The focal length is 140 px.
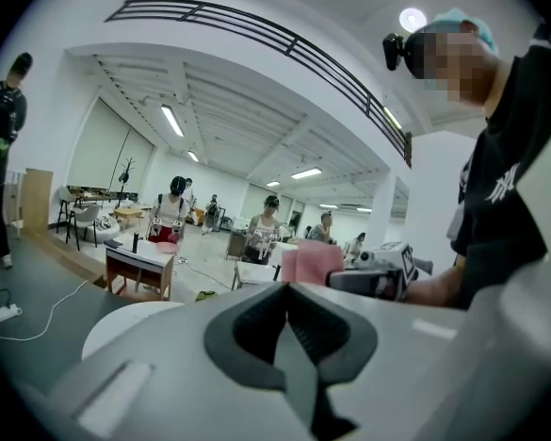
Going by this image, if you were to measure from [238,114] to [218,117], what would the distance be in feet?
1.65

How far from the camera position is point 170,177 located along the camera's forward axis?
4.58m

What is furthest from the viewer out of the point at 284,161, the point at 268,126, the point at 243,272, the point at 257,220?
the point at 284,161

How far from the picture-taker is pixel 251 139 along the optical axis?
117.60 inches

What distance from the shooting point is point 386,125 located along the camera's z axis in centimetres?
202.4

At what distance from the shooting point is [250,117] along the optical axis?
211.7cm

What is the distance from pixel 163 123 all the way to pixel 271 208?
13.978 ft

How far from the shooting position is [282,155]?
3.37 m

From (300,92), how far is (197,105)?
2.04 meters

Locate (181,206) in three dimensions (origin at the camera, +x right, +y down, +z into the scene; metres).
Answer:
(-1.192, -0.159, 1.619)

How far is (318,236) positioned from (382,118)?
275.6 cm

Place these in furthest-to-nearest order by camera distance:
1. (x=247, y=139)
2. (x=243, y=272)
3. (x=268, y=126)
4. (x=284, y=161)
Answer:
(x=284, y=161), (x=247, y=139), (x=268, y=126), (x=243, y=272)

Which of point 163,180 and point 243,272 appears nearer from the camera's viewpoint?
point 243,272

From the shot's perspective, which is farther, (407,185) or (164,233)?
(407,185)

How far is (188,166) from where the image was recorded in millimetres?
4692

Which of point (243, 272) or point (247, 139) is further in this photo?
point (247, 139)

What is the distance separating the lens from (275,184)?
502.7cm

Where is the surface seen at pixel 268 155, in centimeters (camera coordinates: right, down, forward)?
(-17.8, -166.1, 337.8)

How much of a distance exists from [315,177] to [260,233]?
3136mm

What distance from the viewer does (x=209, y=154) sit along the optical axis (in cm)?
459.7

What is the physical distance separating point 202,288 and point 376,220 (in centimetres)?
298.5

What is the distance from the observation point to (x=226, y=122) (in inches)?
96.65

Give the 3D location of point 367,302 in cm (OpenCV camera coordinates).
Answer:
(5.1, 4.7, 6.5)
